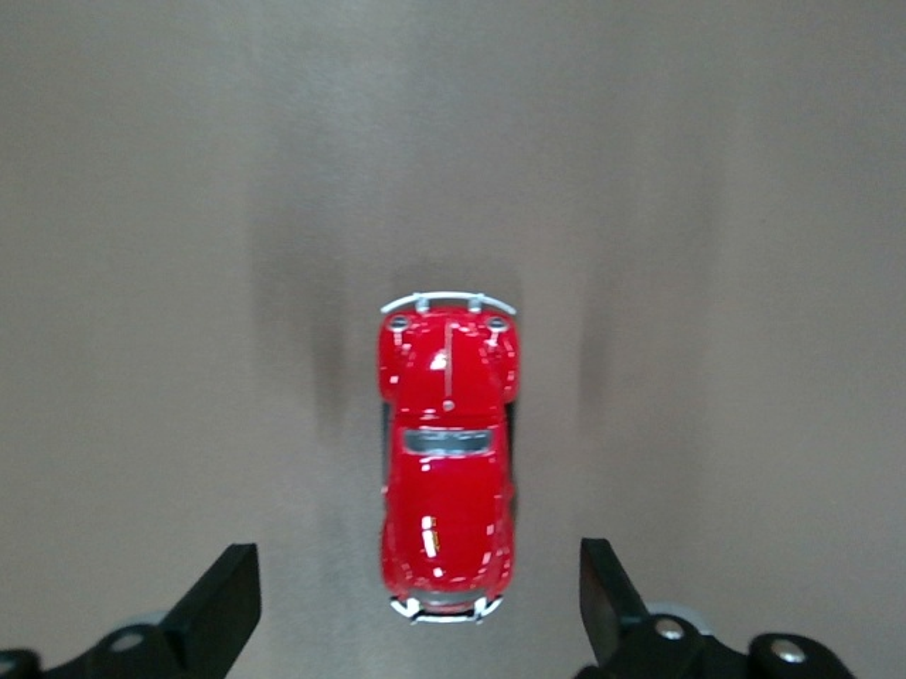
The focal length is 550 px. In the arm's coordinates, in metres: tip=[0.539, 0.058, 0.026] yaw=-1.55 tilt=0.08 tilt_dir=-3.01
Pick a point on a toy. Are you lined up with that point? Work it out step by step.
Toy: at (446, 467)
Spot straight below the gripper: (423, 546)
Offset right in the image ≈ 0.008 m
Offset up in the image ≈ 0.025 m
Image right, in the arm's axes = (cos(yaw), sin(yaw)) = (cos(-1.55), sin(-1.55)) = (0.021, -1.000)
Image up, in the arm's axes = (-sin(yaw), cos(yaw)) = (1.000, 0.021)
Move = offset right · image right + offset up · image up = 0.008 · (0.021, -1.000) + 0.025 · (1.000, 0.021) = (0.025, -0.007) m
New position = tip + move = (0.539, 0.058) + (0.025, -0.007) = (0.564, 0.051) m
Distance to move = √(0.025² + (-0.007)²) = 0.026 m
Lined up (within 0.02 m)? 0.026 ≥ 0.02, so no
